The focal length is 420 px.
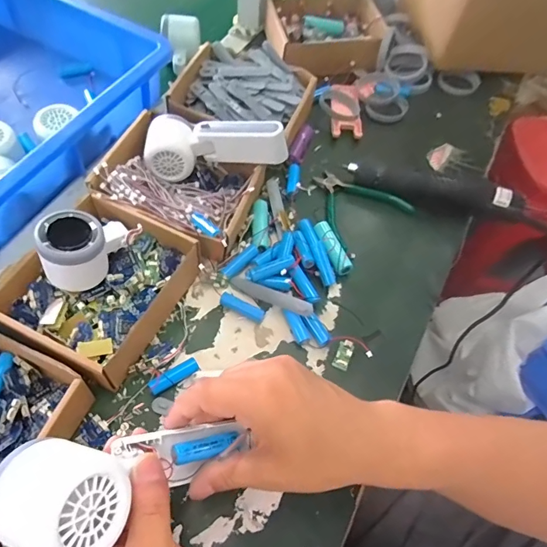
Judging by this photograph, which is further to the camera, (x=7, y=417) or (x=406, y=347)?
(x=406, y=347)

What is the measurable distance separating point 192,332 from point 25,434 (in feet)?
0.582

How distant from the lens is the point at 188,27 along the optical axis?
0.633 m

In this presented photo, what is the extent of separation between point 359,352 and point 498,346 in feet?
1.889

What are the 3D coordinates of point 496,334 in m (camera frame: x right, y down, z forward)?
(0.472, 0.138, 0.932)

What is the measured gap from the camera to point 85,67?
2.043ft

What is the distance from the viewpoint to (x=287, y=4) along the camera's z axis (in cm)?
70.0

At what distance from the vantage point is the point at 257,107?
0.565 meters

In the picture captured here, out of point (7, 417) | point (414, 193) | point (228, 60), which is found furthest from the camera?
point (228, 60)

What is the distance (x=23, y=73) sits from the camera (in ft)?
1.966

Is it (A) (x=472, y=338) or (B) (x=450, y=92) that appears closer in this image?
(B) (x=450, y=92)

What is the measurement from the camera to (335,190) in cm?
55.1

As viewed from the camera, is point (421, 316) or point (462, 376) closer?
point (421, 316)

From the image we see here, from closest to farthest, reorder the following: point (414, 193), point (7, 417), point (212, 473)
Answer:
point (212, 473) → point (7, 417) → point (414, 193)

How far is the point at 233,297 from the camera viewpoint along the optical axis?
44.3 centimetres

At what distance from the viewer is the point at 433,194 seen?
52.8 cm

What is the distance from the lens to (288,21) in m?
0.724

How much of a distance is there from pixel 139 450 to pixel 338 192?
1.326 ft

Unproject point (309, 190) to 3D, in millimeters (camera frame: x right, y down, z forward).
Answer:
(42, -102, 550)

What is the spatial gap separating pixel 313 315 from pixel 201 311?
117 millimetres

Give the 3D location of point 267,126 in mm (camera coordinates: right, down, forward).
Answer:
(-9, -151, 459)

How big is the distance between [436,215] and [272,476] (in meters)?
0.380

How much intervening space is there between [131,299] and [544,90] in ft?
4.864
